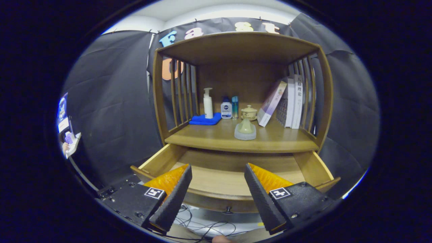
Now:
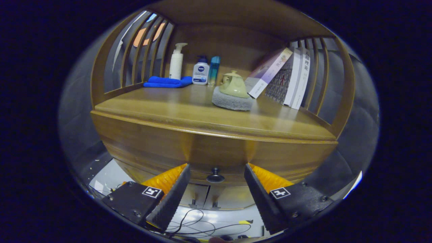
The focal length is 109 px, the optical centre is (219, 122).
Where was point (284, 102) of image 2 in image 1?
[285, 125]
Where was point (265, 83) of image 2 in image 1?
[269, 115]
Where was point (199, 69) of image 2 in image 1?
[225, 107]
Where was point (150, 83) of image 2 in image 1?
[194, 122]
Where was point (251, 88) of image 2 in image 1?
[261, 120]
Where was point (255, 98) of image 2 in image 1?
[263, 126]
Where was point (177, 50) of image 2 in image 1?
[206, 94]
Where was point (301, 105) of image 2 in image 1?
[299, 124]
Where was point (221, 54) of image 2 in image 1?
[238, 91]
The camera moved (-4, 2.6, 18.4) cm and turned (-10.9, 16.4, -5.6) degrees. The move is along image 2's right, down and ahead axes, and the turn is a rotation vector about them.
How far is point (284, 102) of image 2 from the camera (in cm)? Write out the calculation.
Match in image 1: (285, 125)
Lens distortion: too large to triangulate
Depth by eye ~ 29.3 cm
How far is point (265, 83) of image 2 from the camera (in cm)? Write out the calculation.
Match in image 1: (269, 115)
Lens distortion: too large to triangulate
Depth by eye ~ 27.2 cm
